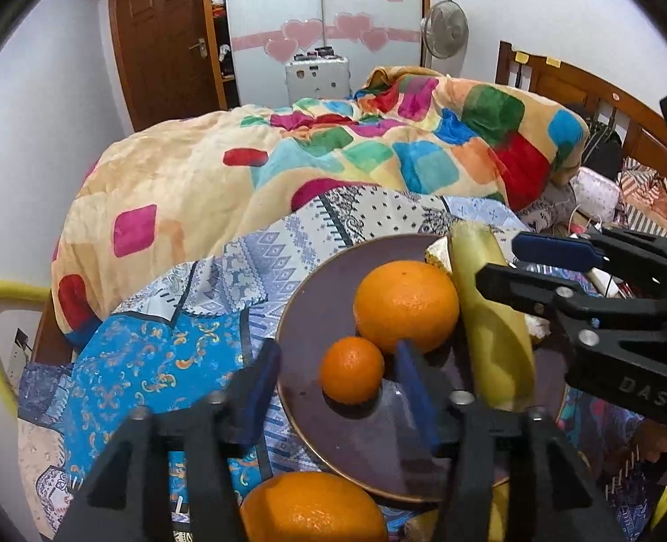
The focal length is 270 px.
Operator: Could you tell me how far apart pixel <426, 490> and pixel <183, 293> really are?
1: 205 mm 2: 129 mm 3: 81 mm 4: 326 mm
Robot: 4
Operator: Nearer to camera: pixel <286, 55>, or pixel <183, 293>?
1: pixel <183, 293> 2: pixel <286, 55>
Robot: 1
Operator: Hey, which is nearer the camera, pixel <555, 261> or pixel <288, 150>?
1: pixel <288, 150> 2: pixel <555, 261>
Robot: 2
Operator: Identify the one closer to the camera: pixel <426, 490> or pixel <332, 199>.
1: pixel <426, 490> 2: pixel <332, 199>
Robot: 1
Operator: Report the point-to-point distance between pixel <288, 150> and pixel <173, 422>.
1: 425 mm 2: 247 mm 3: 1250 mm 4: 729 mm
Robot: 1
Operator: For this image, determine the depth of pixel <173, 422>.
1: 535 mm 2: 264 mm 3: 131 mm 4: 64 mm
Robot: 4
